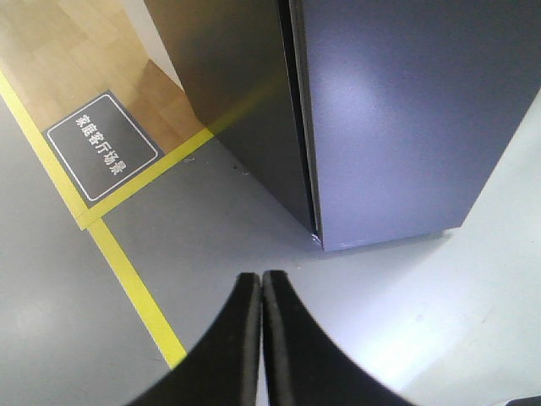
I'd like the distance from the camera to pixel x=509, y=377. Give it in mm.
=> It's roughly 945 millimetres from the lens.
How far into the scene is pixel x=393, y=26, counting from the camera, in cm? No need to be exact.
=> About 50 centimetres from the camera.
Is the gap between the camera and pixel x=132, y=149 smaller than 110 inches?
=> yes
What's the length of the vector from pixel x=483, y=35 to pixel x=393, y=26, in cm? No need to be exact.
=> Somewhere around 11 centimetres.
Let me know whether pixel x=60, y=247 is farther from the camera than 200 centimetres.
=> no
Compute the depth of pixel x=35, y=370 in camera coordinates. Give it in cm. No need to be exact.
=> It's about 114 centimetres away.
